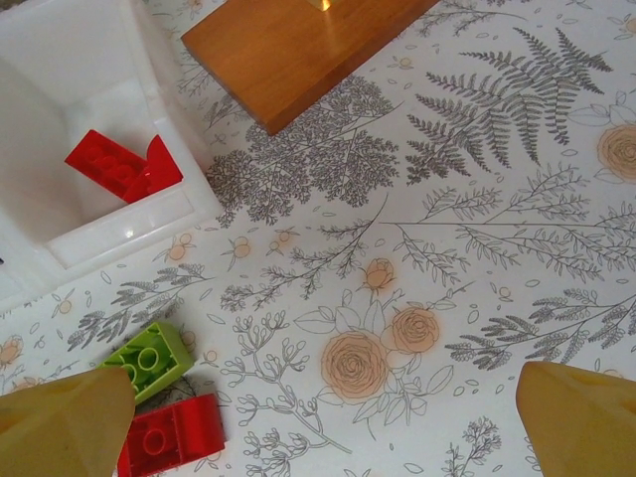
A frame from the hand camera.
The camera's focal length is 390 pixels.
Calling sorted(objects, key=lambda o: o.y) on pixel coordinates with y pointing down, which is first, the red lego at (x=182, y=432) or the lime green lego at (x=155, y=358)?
the lime green lego

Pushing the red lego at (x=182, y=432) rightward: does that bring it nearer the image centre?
yes

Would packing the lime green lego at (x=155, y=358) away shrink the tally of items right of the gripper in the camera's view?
no

